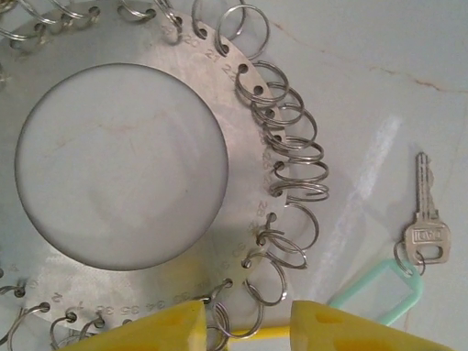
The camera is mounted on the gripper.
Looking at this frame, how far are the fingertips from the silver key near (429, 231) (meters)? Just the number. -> 0.116
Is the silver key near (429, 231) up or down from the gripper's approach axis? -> down
